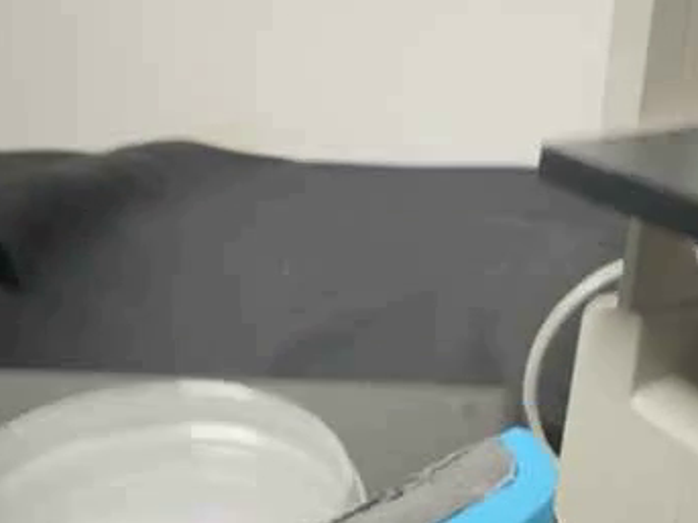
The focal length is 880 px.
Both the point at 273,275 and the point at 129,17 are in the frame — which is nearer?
the point at 273,275

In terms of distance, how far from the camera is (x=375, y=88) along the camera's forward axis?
105.2 cm

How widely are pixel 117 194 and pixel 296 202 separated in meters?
0.170

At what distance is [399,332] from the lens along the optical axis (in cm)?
61.2

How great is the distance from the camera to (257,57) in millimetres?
1065

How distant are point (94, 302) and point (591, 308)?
42.5 cm

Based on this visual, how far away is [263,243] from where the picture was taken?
790mm

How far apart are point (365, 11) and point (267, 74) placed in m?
0.137

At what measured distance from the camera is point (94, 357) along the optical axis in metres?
0.577

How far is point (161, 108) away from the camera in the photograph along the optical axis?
3.651ft

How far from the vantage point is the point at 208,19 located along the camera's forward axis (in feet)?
3.484

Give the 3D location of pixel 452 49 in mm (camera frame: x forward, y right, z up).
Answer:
(1022, 119, 238)

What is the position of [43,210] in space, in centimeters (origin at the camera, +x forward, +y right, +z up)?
(77.2, -25.2, 4.0)

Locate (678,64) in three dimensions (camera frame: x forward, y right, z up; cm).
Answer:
(34.0, 12.6, 7.5)

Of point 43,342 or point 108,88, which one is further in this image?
point 108,88

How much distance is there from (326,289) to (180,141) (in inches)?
18.10

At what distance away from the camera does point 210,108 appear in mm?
1100

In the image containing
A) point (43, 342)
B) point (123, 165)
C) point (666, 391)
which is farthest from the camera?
point (123, 165)

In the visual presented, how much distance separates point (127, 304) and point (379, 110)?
49.6 centimetres

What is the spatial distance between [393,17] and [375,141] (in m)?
0.142

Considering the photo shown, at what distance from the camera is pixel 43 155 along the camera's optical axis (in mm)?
1143

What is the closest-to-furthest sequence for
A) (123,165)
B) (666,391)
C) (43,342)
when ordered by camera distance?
(666,391), (43,342), (123,165)
